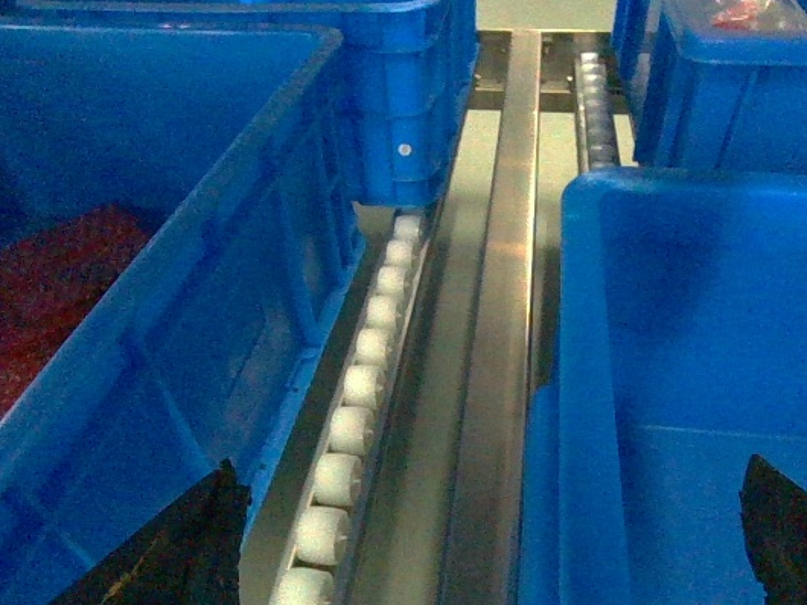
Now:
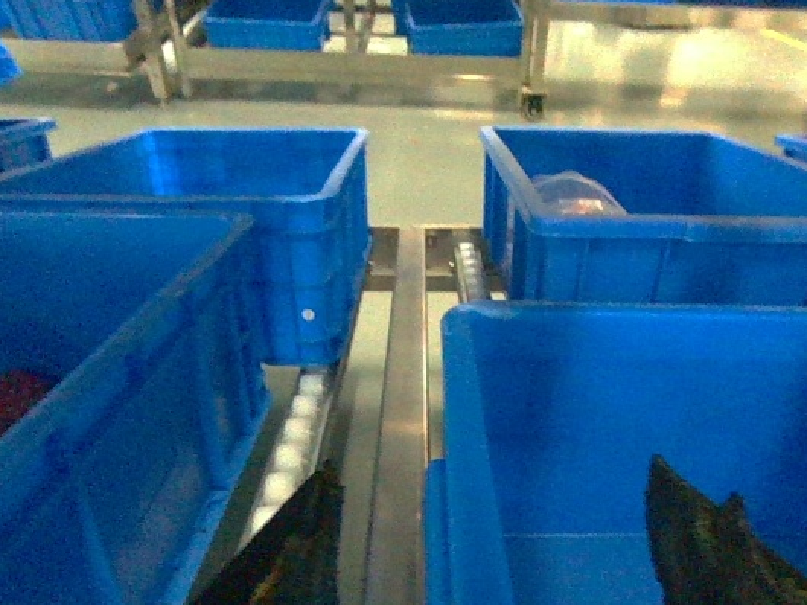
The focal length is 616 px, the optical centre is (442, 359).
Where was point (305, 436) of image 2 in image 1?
[399, 288]
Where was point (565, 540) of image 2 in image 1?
[675, 433]
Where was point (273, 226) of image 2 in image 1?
[365, 42]
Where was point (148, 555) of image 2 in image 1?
[240, 423]
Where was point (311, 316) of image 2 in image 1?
[408, 151]
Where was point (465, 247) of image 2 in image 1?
[588, 58]
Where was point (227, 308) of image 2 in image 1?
[314, 150]
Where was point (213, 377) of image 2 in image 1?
[301, 230]
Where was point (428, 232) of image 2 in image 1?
[545, 37]
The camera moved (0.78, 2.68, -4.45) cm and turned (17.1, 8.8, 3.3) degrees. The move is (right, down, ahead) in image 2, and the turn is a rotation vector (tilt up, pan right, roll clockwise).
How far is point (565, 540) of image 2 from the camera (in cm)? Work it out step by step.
Match in image 1: (675, 433)
Lens distortion: small
Without the rotation = (675, 433) rotated by (-17.1, -8.8, -3.3) degrees = (595, 612)
Shift in y = 612 - 540 = 72 px
Pixels from centre = 612 - 359 = 253 px
Depth = (focal length · move down - pixels from centre · move ahead) / shift = (616 · 2.68 - 253 · (-4.45)) / 72 = (1650.88 - (-1125.85)) / 72 = 2776.73 / 72 = 38.6 cm
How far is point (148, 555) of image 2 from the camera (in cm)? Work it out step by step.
Match in image 1: (240, 423)
Lens distortion: small
Without the rotation = (240, 423) rotated by (-17.1, -8.8, -3.3) degrees = (115, 650)
Shift in y = 650 - 555 = 95 px
Pixels from centre = 650 - 359 = 291 px
Depth = (focal length · move down - pixels from centre · move ahead) / shift = (616 · 2.68 - 291 · (-4.45)) / 95 = (1650.88 - (-1294.95)) / 95 = 2945.83 / 95 = 31.0 cm
